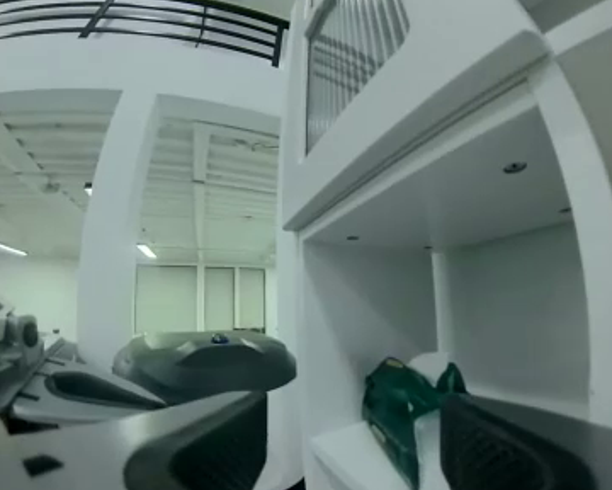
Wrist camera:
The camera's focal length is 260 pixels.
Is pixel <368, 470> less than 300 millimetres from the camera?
Yes
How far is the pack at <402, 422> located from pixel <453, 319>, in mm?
237 millimetres
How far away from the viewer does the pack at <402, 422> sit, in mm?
169 millimetres
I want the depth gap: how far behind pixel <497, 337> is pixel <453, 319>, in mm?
71 millimetres
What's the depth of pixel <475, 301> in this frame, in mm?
316 millimetres
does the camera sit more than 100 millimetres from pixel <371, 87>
Yes
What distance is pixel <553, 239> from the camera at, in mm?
221 millimetres
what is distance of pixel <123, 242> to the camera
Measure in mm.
1169 millimetres
